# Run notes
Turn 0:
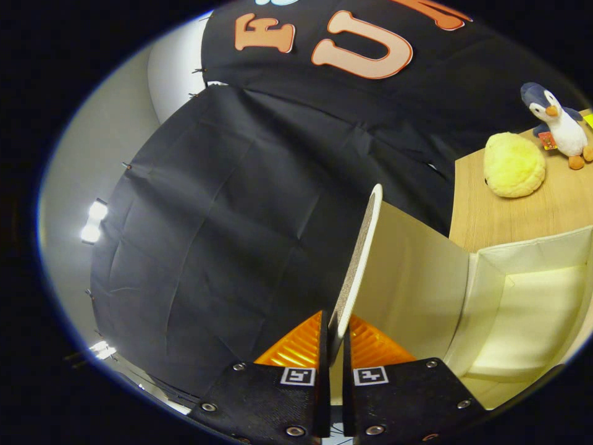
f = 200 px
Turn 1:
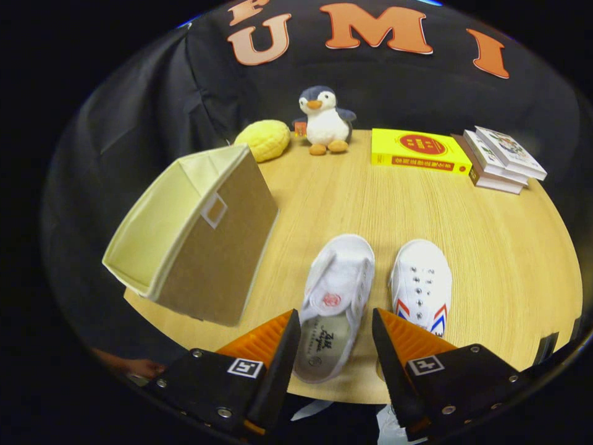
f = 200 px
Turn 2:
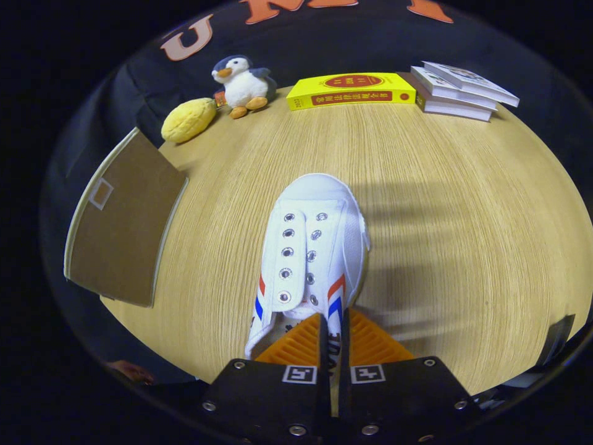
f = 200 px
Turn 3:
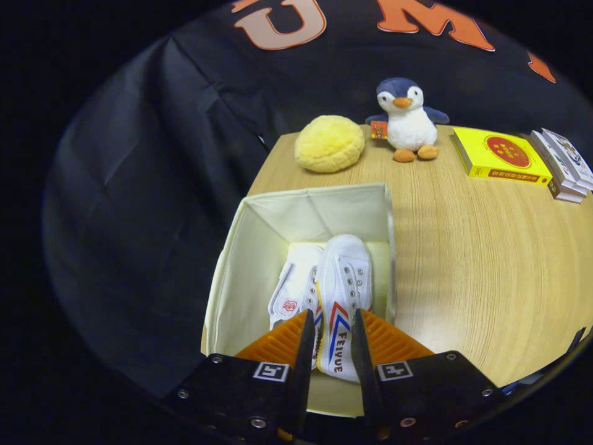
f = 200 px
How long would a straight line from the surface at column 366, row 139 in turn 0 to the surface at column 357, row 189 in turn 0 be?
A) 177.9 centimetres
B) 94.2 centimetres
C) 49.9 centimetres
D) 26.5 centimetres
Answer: D)
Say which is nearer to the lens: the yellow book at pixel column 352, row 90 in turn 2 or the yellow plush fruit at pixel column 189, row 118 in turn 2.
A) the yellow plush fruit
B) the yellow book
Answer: B)
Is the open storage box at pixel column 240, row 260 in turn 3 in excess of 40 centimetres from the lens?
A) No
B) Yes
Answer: A)
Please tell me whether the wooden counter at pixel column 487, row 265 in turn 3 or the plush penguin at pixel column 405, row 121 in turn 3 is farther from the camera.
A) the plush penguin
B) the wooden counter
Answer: A)
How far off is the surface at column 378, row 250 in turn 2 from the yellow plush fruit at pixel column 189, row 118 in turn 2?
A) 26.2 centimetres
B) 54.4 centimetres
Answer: B)
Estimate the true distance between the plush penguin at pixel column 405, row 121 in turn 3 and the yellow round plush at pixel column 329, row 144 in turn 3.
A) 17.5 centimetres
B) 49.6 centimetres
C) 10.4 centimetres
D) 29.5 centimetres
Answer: A)
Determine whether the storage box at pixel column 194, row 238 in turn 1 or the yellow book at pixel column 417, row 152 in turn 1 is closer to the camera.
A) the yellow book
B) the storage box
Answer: B)
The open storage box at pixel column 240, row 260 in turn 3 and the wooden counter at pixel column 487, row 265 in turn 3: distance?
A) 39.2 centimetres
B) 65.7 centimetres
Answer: A)
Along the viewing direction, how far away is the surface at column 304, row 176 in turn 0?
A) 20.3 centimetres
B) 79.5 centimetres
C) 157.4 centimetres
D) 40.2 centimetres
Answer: B)
